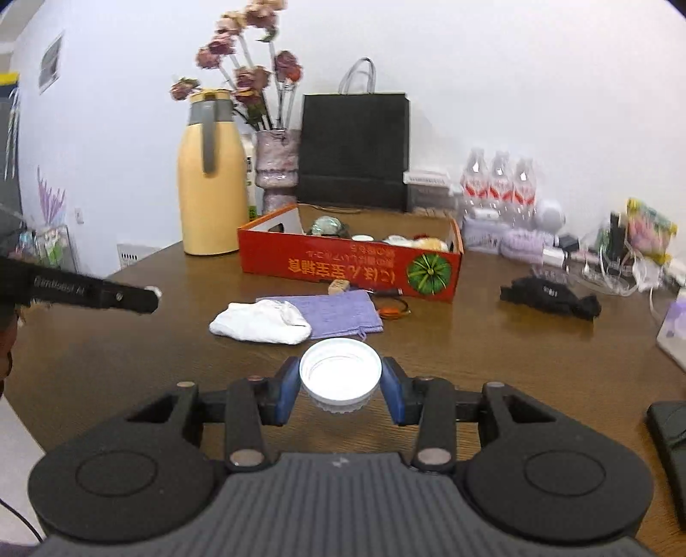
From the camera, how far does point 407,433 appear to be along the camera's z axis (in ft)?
0.71

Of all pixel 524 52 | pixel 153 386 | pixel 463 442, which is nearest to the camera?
pixel 463 442

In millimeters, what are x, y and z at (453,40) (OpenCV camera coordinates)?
(266, -596, 569)

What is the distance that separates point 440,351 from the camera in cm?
31.4

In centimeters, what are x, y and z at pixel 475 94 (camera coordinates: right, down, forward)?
(31.4, -46.0, 61.3)

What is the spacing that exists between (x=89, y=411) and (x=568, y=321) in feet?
1.86

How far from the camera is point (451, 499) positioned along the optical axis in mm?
44

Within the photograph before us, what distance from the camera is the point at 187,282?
44.9cm

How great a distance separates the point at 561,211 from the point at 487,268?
30.0cm

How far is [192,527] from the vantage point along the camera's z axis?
0.115 ft

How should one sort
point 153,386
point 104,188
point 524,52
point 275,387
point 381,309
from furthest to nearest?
point 104,188 → point 524,52 → point 381,309 → point 153,386 → point 275,387

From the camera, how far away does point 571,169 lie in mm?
602

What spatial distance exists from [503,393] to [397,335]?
0.843 feet

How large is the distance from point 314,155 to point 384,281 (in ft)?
1.37

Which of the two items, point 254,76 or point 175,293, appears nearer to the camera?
point 175,293

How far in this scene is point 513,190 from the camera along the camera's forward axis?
642 millimetres

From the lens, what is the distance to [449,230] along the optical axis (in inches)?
22.95

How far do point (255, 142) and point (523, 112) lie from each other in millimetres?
657

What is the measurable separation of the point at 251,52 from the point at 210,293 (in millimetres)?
743

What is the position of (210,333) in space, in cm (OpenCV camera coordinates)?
(-14.7, 5.1, 33.1)

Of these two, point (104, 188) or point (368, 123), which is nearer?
point (368, 123)

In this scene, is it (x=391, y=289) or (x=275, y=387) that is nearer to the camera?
(x=275, y=387)

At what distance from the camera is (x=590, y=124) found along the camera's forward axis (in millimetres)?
536
